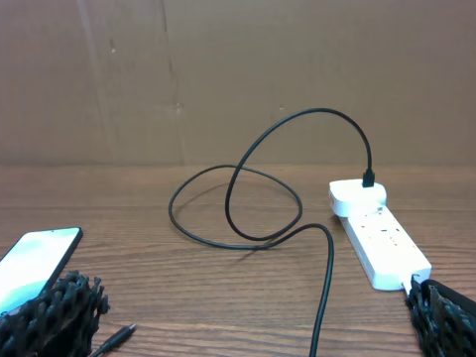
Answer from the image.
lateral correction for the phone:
left
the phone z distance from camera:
36 cm
